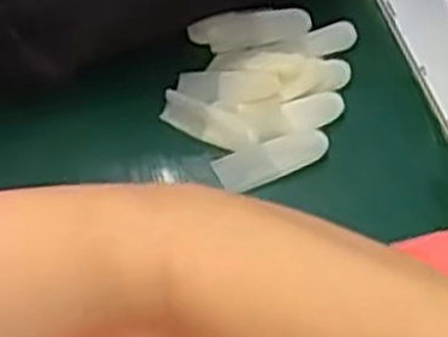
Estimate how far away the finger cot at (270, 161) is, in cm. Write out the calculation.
Endpoints: (217, 180), (328, 141)
Real span ≈ 6.1 cm
Span in pixels = √((328 - 217)² + (180 - 141)²) = 118 px
Focal length ≈ 880 px
Distance = focal length · real span / span in pixels = 880 · 6.1 / 118 = 45.5 cm
